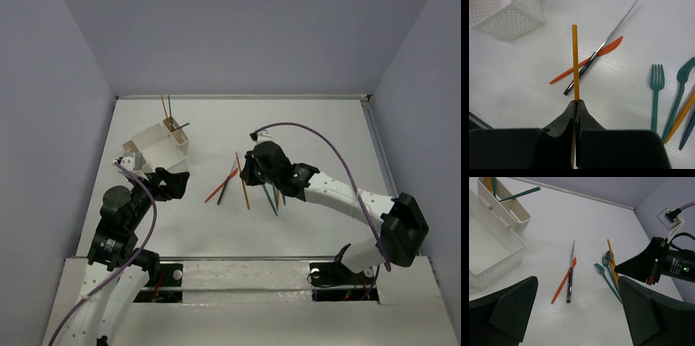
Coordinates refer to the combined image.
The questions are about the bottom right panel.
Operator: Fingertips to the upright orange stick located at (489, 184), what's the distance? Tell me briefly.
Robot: The upright orange stick located at (489, 184) lies roughly 31.1 centimetres from the fingertips.
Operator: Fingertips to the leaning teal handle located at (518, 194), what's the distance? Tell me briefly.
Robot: The leaning teal handle located at (518, 194) lies roughly 26.2 centimetres from the fingertips.
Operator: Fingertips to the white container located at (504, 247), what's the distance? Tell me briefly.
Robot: The white container located at (504, 247) lies roughly 32.5 centimetres from the fingertips.
